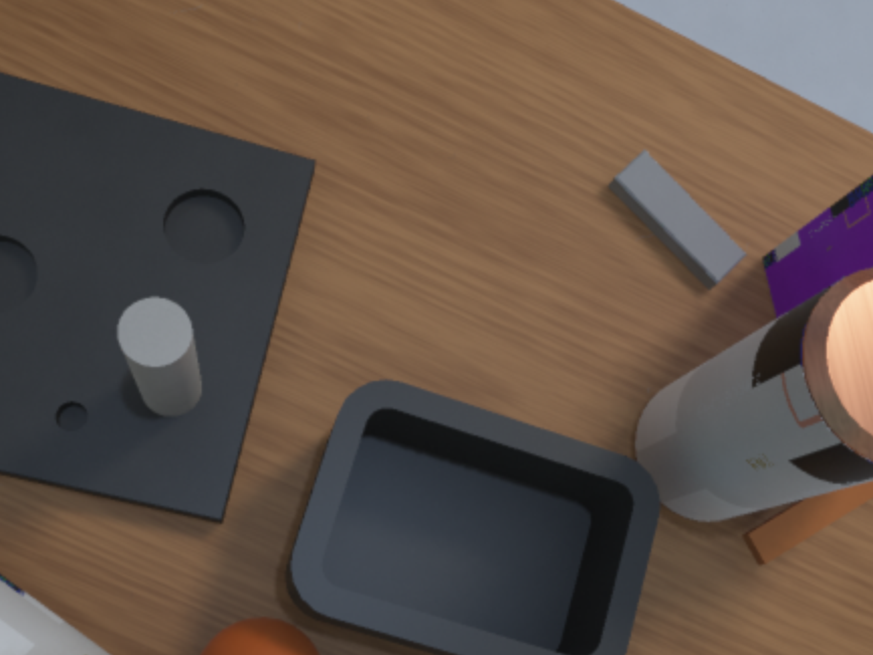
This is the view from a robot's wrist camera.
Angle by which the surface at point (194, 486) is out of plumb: 90°
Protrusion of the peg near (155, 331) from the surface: 6.7 cm
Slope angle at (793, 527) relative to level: 0°
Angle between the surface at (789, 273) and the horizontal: 90°
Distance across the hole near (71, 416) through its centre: 1.0 cm
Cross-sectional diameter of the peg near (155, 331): 1.9 cm
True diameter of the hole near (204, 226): 2.7 cm
